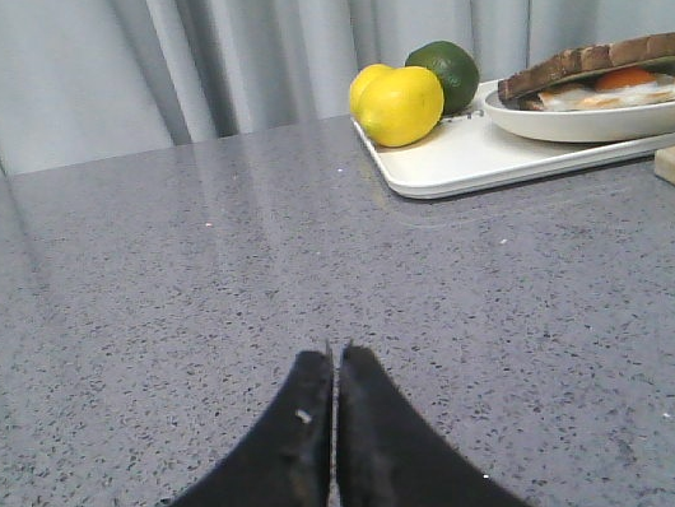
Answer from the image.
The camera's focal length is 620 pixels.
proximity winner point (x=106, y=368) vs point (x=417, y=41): point (x=106, y=368)
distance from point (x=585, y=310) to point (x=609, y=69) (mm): 257
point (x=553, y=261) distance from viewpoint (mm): 313
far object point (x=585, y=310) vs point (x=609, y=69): point (x=609, y=69)
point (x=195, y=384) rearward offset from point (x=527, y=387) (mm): 38
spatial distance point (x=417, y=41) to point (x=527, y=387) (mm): 536
